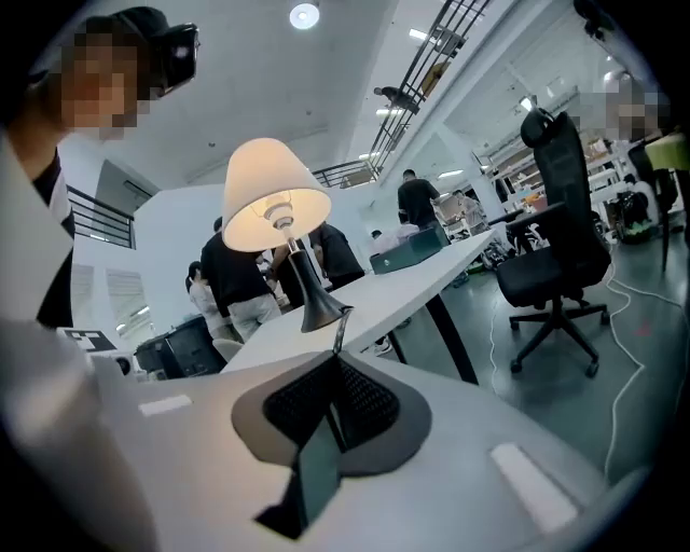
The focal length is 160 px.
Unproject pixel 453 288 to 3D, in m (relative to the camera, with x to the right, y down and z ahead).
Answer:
(1.515, 0.231, 1.946)

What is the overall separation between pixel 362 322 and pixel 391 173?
438.5 centimetres

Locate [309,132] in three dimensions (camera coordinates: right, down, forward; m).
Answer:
(-1.077, -4.857, 4.630)

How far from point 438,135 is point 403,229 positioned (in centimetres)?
322.7

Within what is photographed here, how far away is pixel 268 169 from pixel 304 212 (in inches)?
4.82

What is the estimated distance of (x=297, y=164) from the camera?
241 millimetres

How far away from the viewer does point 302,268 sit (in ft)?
0.936

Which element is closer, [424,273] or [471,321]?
[424,273]

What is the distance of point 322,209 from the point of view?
325mm

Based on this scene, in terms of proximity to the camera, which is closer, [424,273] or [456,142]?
[424,273]

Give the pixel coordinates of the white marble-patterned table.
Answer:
(415, 284)

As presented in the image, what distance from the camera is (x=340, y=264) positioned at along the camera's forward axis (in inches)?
57.83

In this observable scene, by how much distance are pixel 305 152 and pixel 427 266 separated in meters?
6.966

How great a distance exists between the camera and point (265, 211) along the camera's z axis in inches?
11.23

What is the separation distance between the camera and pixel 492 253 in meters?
1.665

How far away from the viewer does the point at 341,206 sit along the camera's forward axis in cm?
260.5

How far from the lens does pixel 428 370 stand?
3.056 feet

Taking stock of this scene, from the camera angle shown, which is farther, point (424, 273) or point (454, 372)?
point (454, 372)
